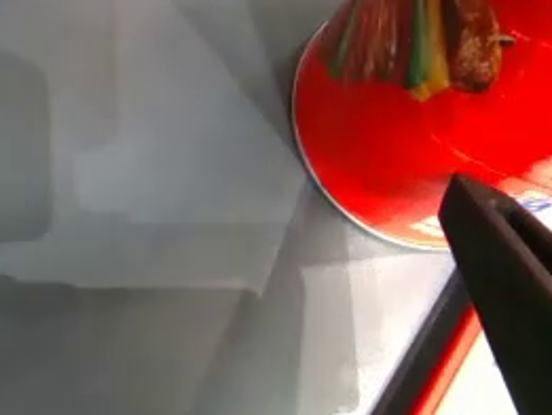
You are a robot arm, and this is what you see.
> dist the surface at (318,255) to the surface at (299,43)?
Approx. 5.6 cm
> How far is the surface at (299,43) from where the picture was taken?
Approx. 18.7 cm
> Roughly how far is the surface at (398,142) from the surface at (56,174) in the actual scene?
Approx. 7.9 cm
